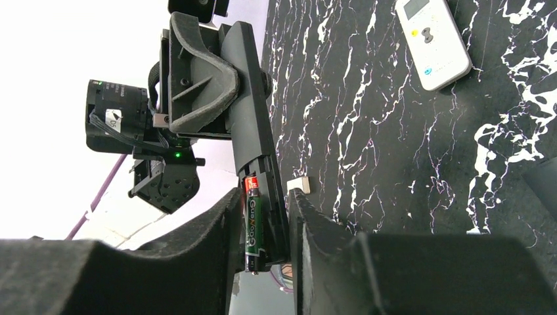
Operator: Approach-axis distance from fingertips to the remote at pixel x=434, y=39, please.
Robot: 210 mm
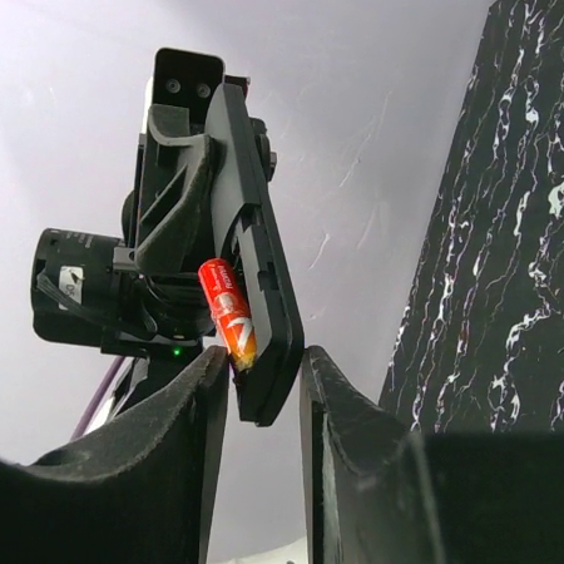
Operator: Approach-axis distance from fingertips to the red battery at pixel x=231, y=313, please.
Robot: 11 mm
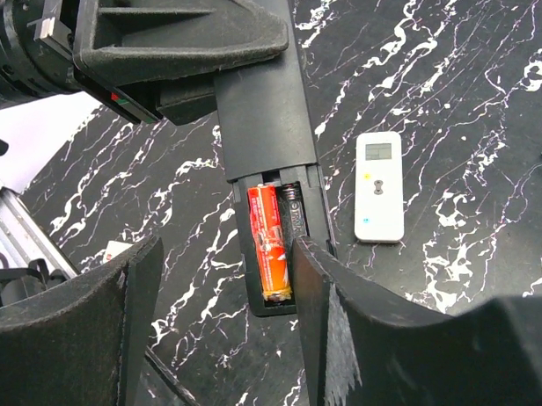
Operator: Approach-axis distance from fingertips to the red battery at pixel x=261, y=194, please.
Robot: 8 mm
